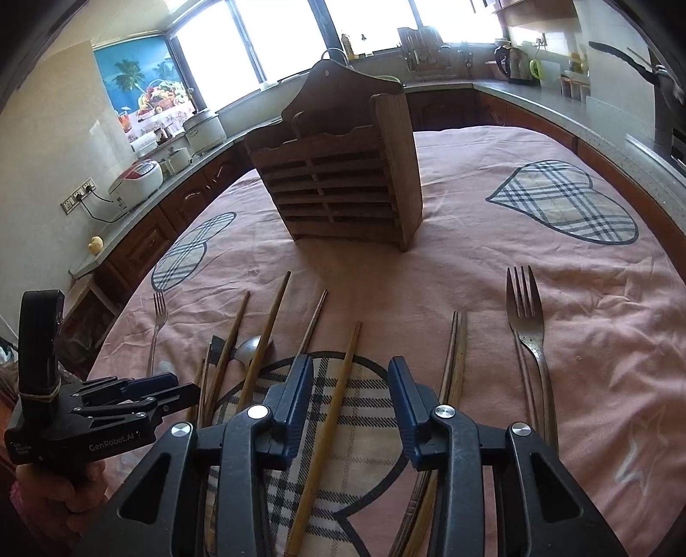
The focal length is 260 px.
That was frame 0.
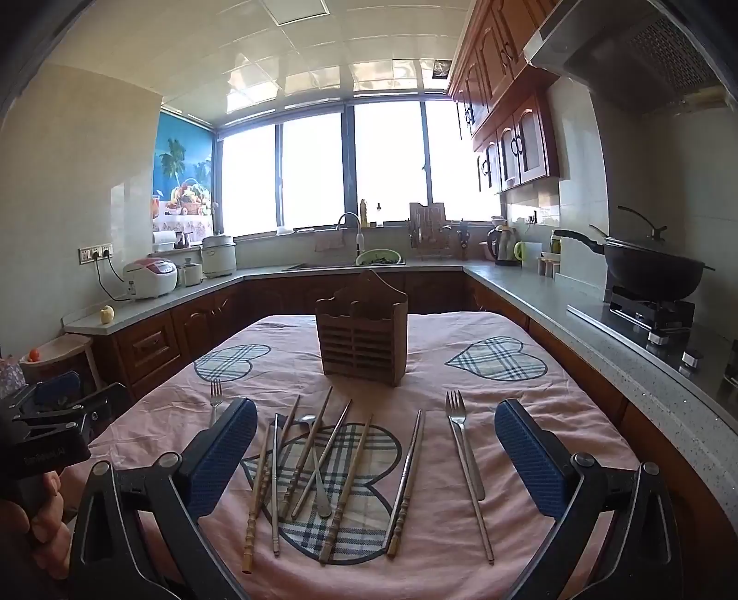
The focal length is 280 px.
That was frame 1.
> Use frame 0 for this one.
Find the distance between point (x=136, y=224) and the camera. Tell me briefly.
Measured from the camera, point (x=136, y=224) is 82.3 cm away.
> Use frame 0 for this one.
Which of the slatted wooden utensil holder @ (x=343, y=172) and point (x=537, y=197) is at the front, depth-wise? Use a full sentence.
Out of the slatted wooden utensil holder @ (x=343, y=172) and point (x=537, y=197), closest to the camera is the slatted wooden utensil holder @ (x=343, y=172).
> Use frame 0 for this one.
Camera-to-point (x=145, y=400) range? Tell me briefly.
The depth of point (x=145, y=400) is 12.9 cm.
